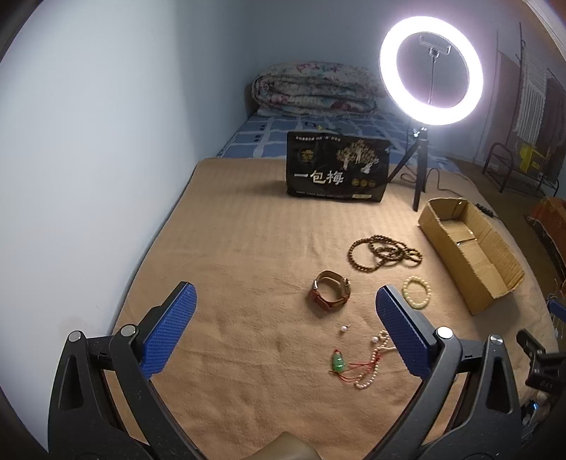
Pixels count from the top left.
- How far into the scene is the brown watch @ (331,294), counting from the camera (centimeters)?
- 32.2 centimeters
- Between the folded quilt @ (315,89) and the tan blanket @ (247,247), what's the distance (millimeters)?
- 1008 millimeters
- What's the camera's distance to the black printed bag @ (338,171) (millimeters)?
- 469 millimeters
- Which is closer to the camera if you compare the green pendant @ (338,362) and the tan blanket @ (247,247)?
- the green pendant
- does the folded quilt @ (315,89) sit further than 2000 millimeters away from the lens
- nope
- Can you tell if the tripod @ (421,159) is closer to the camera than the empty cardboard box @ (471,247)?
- nope
